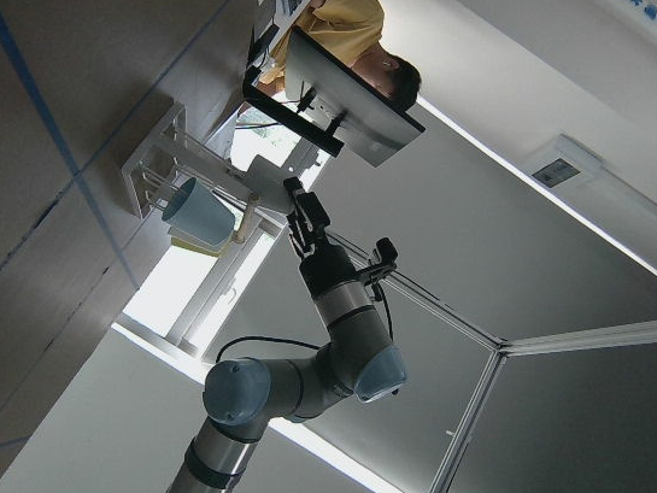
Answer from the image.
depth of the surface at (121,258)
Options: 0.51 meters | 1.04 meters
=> 1.04 meters
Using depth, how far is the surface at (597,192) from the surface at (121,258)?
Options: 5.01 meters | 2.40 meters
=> 2.40 meters
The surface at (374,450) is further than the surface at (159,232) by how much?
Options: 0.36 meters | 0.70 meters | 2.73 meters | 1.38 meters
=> 1.38 meters
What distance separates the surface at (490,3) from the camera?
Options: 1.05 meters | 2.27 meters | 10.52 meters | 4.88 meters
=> 2.27 meters
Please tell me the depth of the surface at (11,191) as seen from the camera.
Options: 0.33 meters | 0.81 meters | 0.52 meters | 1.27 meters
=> 0.52 meters
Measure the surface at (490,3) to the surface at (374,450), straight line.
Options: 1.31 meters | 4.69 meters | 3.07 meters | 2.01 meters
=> 2.01 meters
